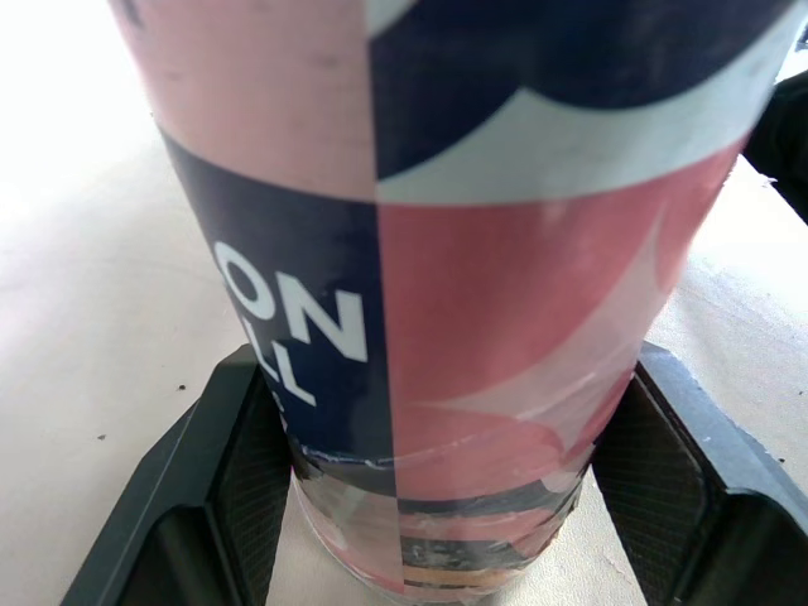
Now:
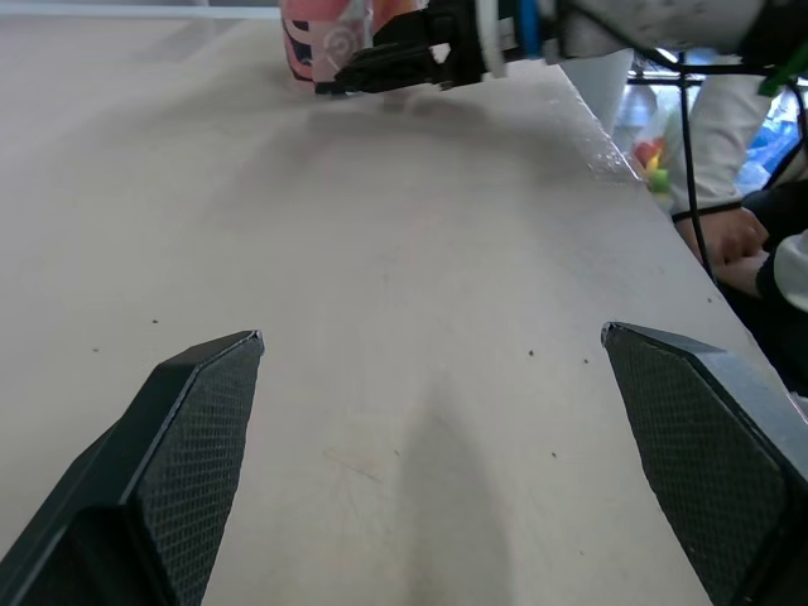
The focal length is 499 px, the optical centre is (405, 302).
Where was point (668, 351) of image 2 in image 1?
on the gripper
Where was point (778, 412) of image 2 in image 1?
on the gripper
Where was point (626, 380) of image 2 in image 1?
on the gripper
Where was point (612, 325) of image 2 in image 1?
on the gripper
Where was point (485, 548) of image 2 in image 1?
out of view
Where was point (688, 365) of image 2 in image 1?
on the gripper
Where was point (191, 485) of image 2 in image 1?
on the gripper
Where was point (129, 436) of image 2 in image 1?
on the gripper
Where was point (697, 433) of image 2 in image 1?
on the gripper
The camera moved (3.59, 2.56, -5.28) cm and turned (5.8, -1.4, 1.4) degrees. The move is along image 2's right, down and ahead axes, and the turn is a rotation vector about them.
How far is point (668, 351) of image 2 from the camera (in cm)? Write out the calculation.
Same point in image 1: it moves with the camera, so can't triangulate
Depth ≈ 8.0 cm
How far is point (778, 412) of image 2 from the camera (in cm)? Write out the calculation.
Same point in image 1: it moves with the camera, so can't triangulate
Depth ≈ 6.4 cm
